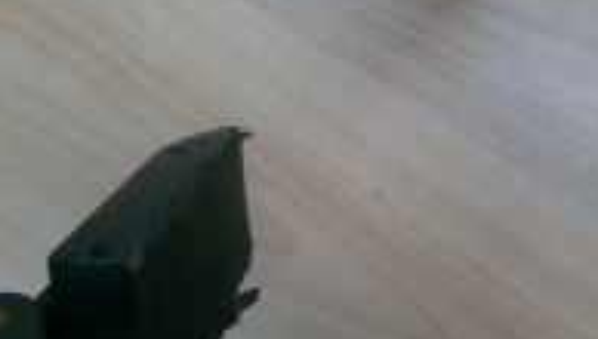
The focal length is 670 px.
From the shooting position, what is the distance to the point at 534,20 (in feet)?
0.535

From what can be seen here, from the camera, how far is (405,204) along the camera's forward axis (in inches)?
6.59

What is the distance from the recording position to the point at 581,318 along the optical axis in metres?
0.160

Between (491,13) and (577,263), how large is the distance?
2.65 inches

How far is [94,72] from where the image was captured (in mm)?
181

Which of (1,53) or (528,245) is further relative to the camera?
(1,53)

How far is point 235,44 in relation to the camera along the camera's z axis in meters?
0.175

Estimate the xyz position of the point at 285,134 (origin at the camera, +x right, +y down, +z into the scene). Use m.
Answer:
(-0.003, -0.009, 0.173)

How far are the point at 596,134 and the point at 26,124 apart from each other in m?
0.144

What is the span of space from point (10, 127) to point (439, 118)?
108 mm

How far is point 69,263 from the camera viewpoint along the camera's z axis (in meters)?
0.071

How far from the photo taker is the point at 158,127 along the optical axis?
7.00 inches

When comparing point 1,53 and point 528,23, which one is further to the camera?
point 1,53

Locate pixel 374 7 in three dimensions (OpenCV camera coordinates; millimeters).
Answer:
(20, -41, 170)

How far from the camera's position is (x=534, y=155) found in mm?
162

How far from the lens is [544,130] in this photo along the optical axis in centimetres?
16.2

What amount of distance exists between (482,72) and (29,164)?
0.116 meters

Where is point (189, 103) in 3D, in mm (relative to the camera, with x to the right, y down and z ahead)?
(-27, -17, 177)

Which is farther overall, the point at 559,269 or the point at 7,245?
the point at 7,245

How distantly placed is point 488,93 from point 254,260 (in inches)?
2.83

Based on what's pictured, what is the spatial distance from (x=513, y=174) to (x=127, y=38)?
104 millimetres
